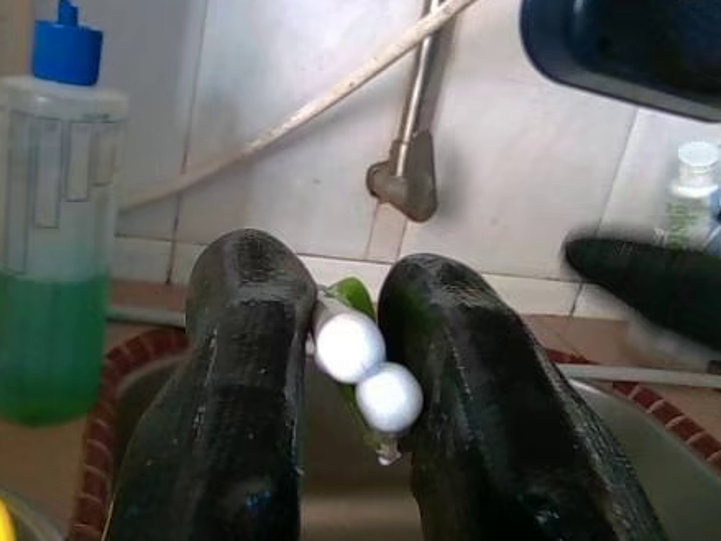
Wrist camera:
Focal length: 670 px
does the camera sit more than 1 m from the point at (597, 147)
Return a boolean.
False
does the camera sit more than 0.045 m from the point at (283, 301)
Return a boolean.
True
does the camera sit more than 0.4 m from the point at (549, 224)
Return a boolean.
True
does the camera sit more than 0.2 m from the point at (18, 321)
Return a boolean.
True
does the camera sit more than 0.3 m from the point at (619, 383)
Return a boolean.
True
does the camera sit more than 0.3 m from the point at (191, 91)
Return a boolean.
True
